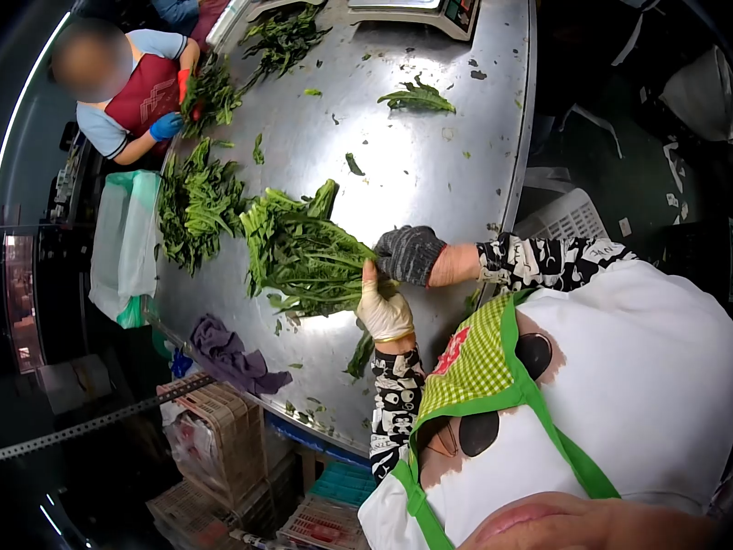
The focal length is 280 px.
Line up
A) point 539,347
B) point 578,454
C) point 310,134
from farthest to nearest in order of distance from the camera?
point 310,134 > point 539,347 > point 578,454

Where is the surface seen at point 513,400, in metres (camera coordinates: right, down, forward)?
(0.120, 0.102, 0.191)

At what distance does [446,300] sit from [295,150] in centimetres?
48.5

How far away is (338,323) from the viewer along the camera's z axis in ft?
2.03

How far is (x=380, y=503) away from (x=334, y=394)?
0.36m

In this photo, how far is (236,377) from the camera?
0.65 m

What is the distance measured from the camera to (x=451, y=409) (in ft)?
0.74

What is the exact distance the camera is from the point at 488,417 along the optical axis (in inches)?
7.79

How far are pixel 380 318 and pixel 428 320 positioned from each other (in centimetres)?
18.0

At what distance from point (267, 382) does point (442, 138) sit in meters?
0.70

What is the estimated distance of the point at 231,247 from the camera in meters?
0.68

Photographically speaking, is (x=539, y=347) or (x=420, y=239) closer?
(x=539, y=347)

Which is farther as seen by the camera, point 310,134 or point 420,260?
point 310,134

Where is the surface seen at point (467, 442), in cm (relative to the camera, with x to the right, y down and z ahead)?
(8.9, 14.7, 20.3)

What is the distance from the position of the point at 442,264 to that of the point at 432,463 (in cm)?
23.9

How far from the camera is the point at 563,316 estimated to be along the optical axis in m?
0.20

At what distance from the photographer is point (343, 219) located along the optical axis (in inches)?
23.05

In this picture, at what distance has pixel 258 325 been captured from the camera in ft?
2.16

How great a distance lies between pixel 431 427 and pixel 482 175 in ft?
1.49

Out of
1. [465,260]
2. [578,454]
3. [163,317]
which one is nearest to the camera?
[578,454]

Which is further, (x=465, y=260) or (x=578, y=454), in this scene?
(x=465, y=260)

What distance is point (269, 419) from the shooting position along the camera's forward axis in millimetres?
1096

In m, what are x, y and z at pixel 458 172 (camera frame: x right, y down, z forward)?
(0.182, -0.203, 0.508)
